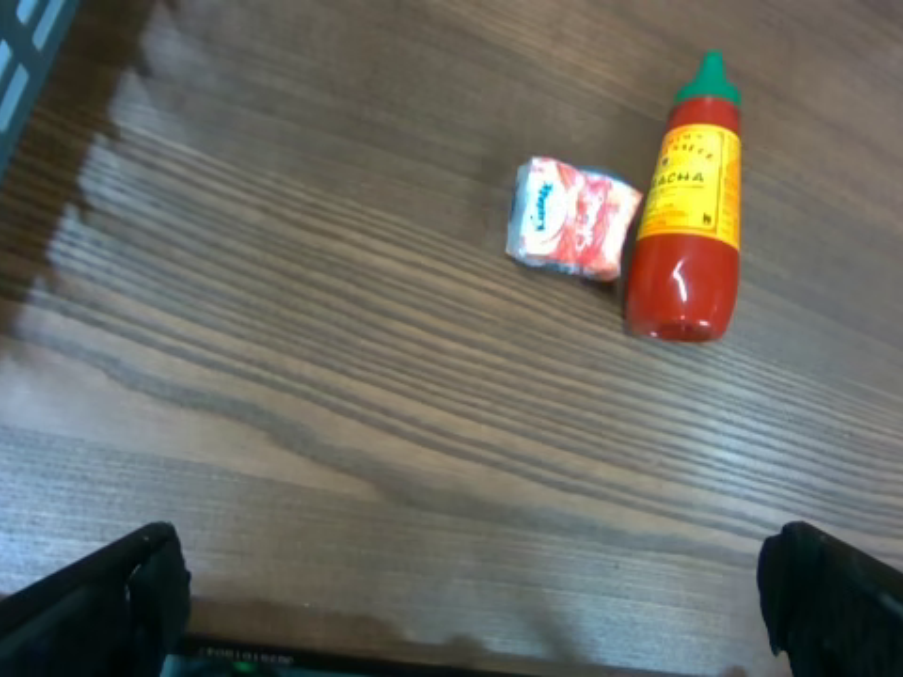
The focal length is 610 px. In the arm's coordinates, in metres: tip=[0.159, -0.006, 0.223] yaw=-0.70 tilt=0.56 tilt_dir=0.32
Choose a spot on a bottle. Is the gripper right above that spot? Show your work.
Bottle: at (683, 271)
Where the gripper would land: (338, 407)
Error right in the picture ~ 0.179 m
Error up in the picture ~ 0.076 m
Picture right, in the arm's axes = (cos(yaw), sin(yaw)) = (cos(-0.70), sin(-0.70)) = (0.765, -0.644)
Picture up, in the arm's axes = (-sin(yaw), cos(yaw)) = (0.644, 0.765)
Move = error right * picture right + error up * picture up = 0.179 * (0.765, -0.644) + 0.076 * (0.644, 0.765) = (0.186, -0.057) m
Target = tip + move = (0.159, -0.006) + (0.186, -0.057) = (0.345, -0.063) m
Distance to move = sqrt(0.186**2 + (-0.057)**2) = 0.195 m
Lined up (within 0.02 m)? 0.195 >= 0.02, so no
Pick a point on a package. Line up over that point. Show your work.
Package: at (576, 205)
Where the gripper would land: (338, 407)
Error right in the picture ~ 0.123 m
Error up in the picture ~ 0.112 m
Picture right, in the arm's axes = (cos(yaw), sin(yaw)) = (cos(-0.70), sin(-0.70)) = (0.765, -0.644)
Picture up, in the arm's axes = (-sin(yaw), cos(yaw)) = (0.644, 0.765)
Move = error right * picture right + error up * picture up = 0.123 * (0.765, -0.644) + 0.112 * (0.644, 0.765) = (0.166, 0.006) m
Target = tip + move = (0.159, -0.006) + (0.166, 0.006) = (0.325, 0.000) m
Distance to move = sqrt(0.166**2 + 0.006**2) = 0.166 m
Lined up already (within 0.02 m)? 0.166 >= 0.02, so no
